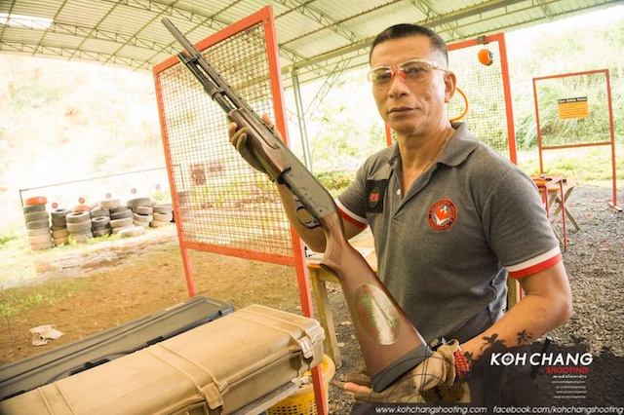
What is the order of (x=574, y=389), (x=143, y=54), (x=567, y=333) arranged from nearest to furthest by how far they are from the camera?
(x=574, y=389), (x=567, y=333), (x=143, y=54)

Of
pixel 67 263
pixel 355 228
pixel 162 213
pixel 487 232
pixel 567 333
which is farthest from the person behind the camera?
pixel 162 213

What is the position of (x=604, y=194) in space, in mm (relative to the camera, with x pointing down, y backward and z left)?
(-266, -7945, -5914)

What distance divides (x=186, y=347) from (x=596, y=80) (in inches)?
624

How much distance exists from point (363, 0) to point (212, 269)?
7.52 metres

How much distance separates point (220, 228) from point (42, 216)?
9.62 meters

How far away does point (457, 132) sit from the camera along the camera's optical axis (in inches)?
56.4

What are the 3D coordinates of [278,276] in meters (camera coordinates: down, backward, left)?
(1.04, -5.94, 0.51)

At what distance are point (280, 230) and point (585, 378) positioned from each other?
1.51 metres

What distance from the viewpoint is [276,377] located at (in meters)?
1.56

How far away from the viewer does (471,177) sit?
1.28 metres

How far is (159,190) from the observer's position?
15.0 meters

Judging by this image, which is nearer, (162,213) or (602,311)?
(602,311)

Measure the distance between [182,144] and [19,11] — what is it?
34.2 ft

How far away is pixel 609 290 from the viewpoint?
12.2 ft

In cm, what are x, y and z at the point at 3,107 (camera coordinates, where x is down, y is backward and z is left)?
(-549, -2164, 1697)

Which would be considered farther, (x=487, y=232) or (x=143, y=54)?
(x=143, y=54)

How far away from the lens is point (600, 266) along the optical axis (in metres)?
4.35

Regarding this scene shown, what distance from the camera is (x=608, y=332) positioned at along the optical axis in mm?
2988

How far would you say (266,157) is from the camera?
5.82 feet

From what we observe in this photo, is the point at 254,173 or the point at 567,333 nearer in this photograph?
the point at 254,173

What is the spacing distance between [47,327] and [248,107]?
449cm

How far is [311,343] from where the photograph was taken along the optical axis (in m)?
1.63
